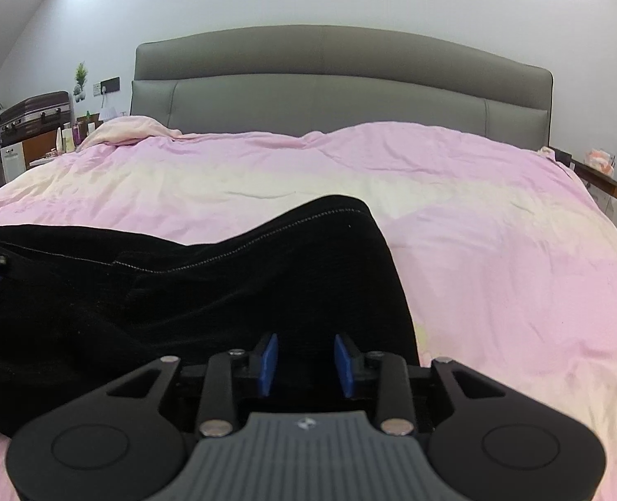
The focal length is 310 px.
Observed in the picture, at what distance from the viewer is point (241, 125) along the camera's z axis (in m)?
1.12

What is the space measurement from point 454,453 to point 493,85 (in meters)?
1.29

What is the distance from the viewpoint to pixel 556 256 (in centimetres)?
34.4

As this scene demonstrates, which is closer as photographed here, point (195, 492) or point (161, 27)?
point (195, 492)

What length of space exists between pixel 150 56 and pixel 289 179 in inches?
49.77

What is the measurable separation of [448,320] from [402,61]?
3.541 feet

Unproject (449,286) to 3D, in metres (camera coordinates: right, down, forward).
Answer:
(0.148, 0.037, 0.294)

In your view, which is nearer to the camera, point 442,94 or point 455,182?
point 455,182

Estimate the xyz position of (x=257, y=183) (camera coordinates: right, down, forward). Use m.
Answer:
(-0.098, -0.129, 0.574)

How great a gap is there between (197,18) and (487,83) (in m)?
1.35

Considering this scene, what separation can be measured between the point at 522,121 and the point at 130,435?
1.32m

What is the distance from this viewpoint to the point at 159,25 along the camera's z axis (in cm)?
114.6

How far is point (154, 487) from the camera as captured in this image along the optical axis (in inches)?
1.36

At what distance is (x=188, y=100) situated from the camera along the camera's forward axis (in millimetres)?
1146

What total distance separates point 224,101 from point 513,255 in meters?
1.17

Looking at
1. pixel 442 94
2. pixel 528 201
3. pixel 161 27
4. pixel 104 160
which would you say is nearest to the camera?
pixel 528 201

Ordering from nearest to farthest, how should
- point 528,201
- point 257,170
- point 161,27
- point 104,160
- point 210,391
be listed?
point 210,391
point 528,201
point 257,170
point 104,160
point 161,27

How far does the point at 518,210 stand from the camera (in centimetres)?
44.7

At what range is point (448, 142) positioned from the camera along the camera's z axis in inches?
28.30

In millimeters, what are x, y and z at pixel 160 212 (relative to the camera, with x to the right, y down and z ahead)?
(-248, -67, 468)

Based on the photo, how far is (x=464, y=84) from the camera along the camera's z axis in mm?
924

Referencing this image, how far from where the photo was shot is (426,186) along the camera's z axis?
1.755 feet

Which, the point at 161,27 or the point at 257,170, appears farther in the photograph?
the point at 161,27
